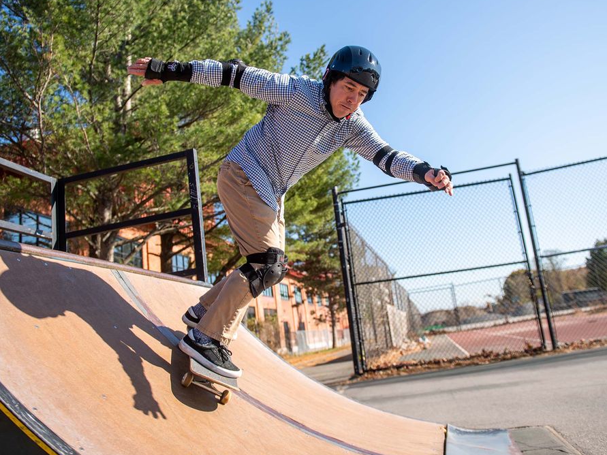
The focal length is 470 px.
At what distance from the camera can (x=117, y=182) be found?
10.7 metres

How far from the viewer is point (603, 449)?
7.66 ft

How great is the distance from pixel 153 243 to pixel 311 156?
1931 centimetres

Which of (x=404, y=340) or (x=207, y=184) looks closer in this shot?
(x=207, y=184)

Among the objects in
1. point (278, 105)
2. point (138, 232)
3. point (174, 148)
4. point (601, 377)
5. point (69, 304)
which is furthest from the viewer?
point (138, 232)

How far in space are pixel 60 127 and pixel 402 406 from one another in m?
8.46

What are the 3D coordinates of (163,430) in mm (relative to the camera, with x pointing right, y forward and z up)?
(-518, 1733, -748)

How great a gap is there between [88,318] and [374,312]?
9067 mm

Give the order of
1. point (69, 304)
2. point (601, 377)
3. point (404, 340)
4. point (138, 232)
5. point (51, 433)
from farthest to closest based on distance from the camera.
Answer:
point (138, 232) → point (404, 340) → point (601, 377) → point (69, 304) → point (51, 433)

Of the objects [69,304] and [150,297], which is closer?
[69,304]

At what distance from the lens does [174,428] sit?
5.88 ft

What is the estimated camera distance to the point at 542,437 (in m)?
2.70

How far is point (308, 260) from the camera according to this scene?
78.7 feet

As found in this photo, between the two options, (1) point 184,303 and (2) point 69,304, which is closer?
(2) point 69,304

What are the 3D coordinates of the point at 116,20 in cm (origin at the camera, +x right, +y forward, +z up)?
(-386, 963, 427)

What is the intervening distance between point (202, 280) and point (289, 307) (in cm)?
3522

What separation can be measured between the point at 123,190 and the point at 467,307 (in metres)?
8.89

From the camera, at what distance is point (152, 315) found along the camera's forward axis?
2.81 meters

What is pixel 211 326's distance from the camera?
229cm

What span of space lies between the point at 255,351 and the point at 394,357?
304 inches

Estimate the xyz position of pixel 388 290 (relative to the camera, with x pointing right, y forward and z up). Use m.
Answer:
(2.14, 11.76, -1.58)

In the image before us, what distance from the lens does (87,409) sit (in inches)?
62.4

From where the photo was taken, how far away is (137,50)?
34.8 ft
